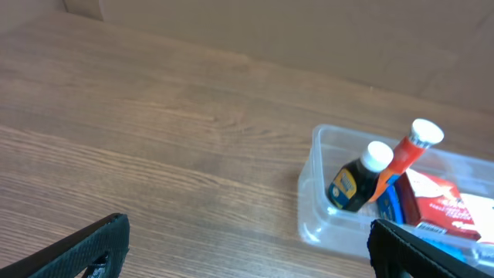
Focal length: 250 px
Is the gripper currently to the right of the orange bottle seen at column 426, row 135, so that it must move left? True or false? false
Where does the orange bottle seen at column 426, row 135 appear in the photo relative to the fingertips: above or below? Above.
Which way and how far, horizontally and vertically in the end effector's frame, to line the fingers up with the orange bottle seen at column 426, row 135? Right by 0.203 m and down by 0.048 m.
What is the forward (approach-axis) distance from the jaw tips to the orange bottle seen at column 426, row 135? Roughly 0.186 m.
